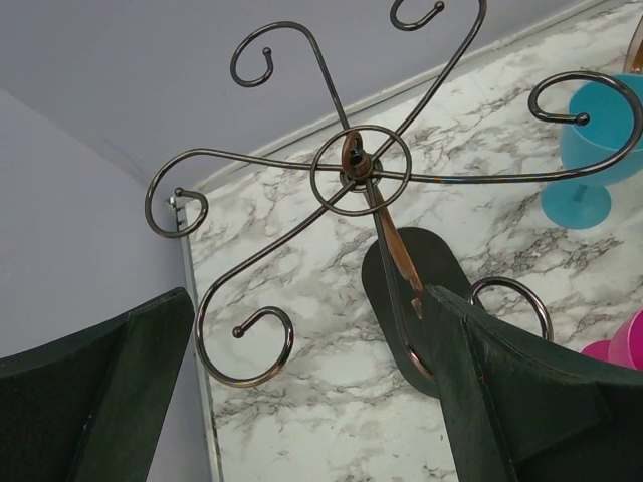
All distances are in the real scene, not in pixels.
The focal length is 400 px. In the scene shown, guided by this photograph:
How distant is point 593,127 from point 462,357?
39.1 cm

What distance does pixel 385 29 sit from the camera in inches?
21.87

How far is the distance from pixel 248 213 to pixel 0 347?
14.28 inches

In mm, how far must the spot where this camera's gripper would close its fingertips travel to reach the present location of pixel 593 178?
357

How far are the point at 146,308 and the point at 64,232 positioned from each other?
0.440 meters

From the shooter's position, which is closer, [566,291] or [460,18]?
[566,291]

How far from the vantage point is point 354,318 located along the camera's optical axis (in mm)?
515

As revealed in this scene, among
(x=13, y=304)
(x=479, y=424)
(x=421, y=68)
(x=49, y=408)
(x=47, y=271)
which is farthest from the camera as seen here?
(x=421, y=68)

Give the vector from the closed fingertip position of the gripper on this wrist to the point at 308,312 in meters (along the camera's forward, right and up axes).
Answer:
(0.389, -0.015, -0.072)

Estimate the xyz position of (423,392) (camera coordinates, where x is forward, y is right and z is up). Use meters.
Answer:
(0.444, 0.111, -0.165)

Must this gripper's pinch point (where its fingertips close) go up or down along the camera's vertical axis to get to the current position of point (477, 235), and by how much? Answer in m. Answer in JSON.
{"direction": "up", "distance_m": 0.032}

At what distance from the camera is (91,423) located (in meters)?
0.085

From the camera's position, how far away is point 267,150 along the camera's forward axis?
0.680 meters

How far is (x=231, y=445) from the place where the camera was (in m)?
0.503

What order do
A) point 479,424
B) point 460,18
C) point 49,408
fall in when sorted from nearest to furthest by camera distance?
point 49,408 < point 479,424 < point 460,18

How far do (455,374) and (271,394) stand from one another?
1.441ft

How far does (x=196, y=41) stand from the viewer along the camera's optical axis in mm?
498

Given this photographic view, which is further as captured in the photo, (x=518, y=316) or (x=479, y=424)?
(x=518, y=316)

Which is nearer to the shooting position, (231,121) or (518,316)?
(518,316)

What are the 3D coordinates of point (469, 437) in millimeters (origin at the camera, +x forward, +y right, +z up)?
(104, 38, -51)

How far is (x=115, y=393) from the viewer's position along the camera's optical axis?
0.094 meters

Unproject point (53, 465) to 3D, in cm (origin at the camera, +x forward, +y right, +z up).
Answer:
(7.4, -5.1, -4.1)

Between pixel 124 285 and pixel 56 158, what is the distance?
0.186 m

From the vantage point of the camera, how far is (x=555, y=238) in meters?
0.474

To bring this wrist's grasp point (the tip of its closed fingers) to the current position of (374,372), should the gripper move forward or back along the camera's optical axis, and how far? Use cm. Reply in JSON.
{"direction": "forward", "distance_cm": 33.3}

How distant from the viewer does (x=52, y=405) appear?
7.3cm

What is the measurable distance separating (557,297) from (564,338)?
0.047m
